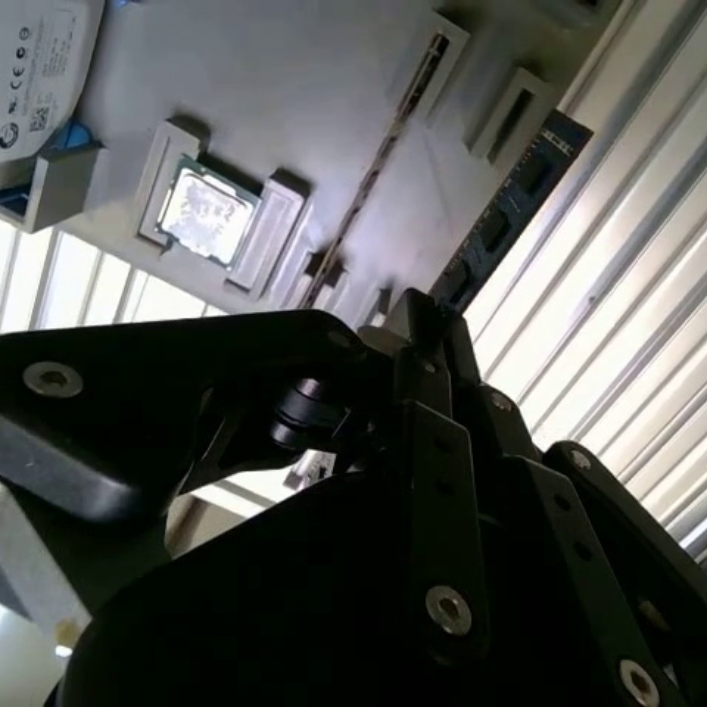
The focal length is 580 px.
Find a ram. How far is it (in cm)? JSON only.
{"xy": [508, 206], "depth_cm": 14.0}
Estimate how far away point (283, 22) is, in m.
0.22
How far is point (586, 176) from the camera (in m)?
0.25
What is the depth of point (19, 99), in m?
0.20
